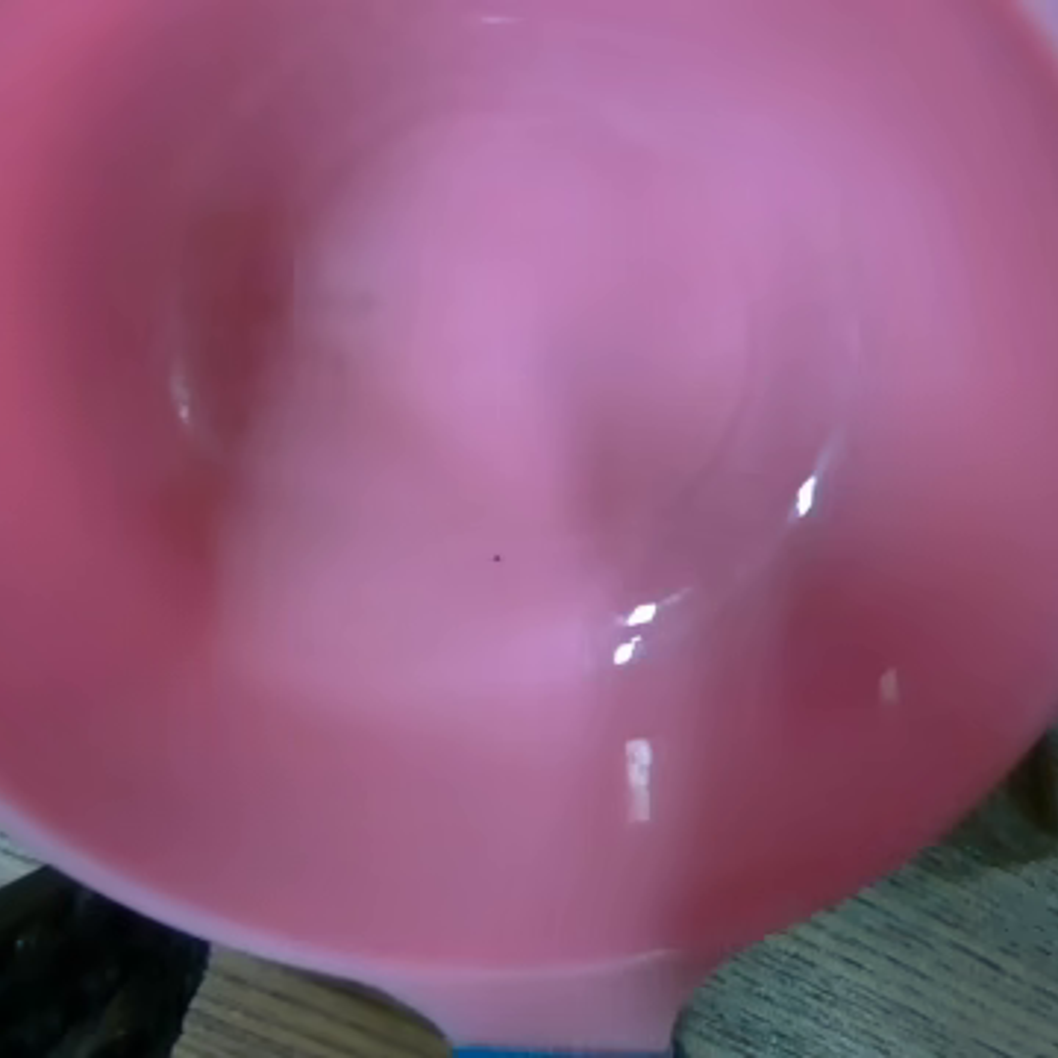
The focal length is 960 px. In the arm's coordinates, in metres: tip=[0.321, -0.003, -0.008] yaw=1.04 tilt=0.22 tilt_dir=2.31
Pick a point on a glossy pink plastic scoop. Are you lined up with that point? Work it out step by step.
Glossy pink plastic scoop: pixel (465, 442)
Where the gripper would land: (662, 869)
Error right in the image ≈ -0.018 m
Error up in the image ≈ 0.043 m
Image right, in the arm's axes = (cos(yaw), sin(yaw)) = (cos(1.04), sin(1.04)) = (0.506, 0.862)
Image up, in the arm's axes = (-sin(yaw), cos(yaw)) = (-0.862, 0.506)
Move = error right · image right + error up · image up = -0.018 · (0.506, 0.862) + 0.043 · (-0.862, 0.506) = (-0.046, 0.006) m
Target = tip + move = (0.321, -0.003) + (-0.046, 0.006) = (0.275, 0.003) m
Length of the move = √((-0.046)² + 0.006²) = 0.046 m
Lined up (within 0.02 m)? 0.046 ≥ 0.02, so no
